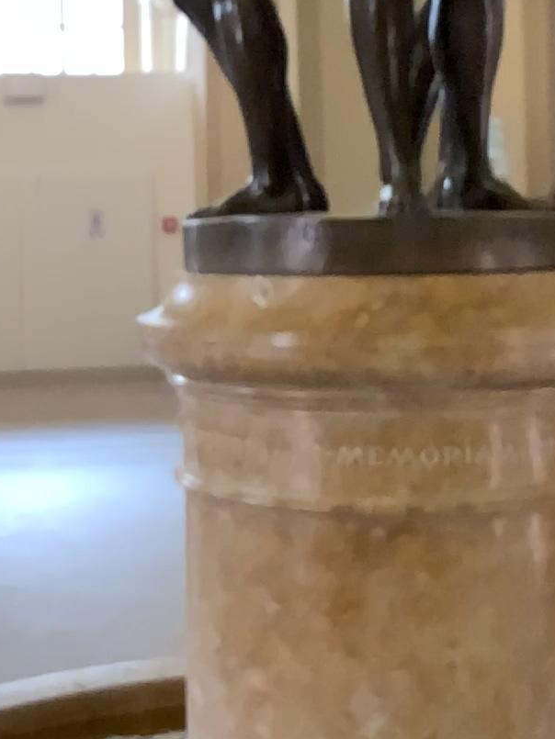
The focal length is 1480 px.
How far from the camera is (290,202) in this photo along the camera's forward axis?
5.39 feet

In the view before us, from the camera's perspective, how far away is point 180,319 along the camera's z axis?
4.87 feet

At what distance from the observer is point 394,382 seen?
4.65 ft

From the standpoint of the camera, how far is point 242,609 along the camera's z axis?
151 cm

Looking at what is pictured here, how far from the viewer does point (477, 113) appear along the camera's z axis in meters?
1.60

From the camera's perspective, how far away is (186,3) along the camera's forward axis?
161 cm

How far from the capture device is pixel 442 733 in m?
1.48

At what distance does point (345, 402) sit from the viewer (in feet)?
4.71

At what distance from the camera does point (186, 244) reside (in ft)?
5.10
